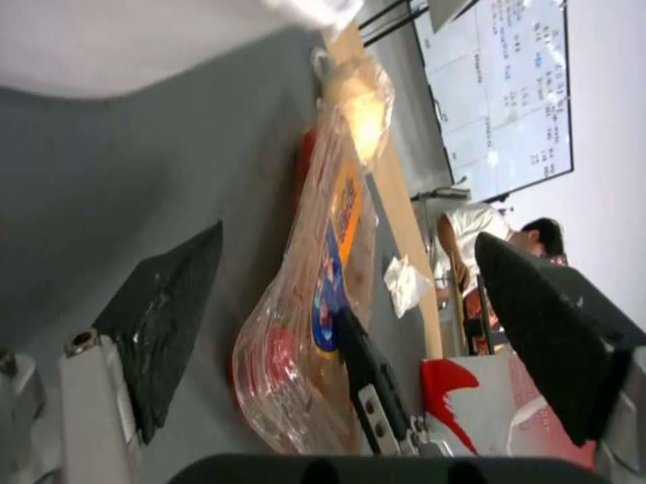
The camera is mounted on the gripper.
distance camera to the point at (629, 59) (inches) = 92.2
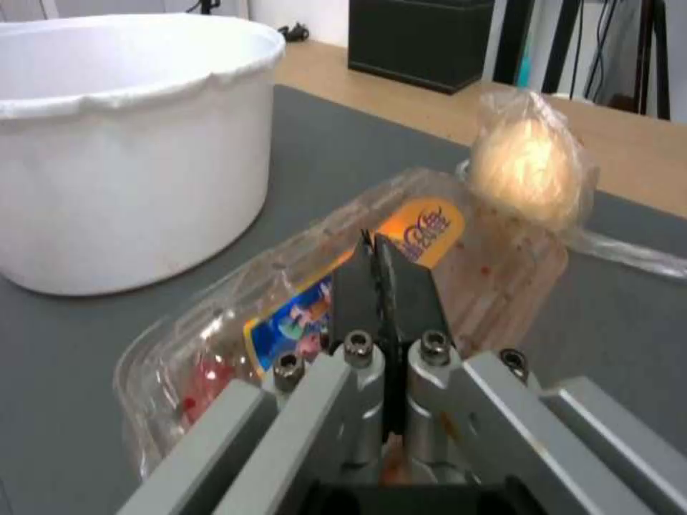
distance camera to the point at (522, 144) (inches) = 9.6
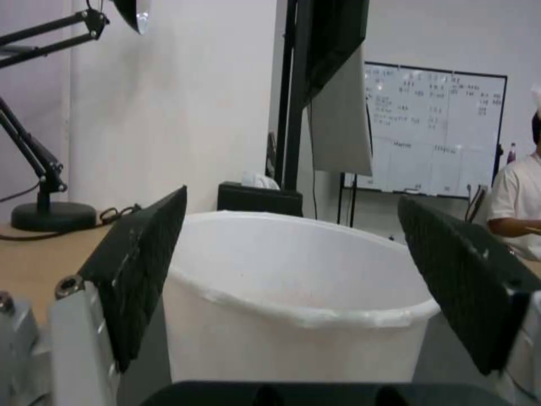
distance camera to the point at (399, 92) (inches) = 105.7
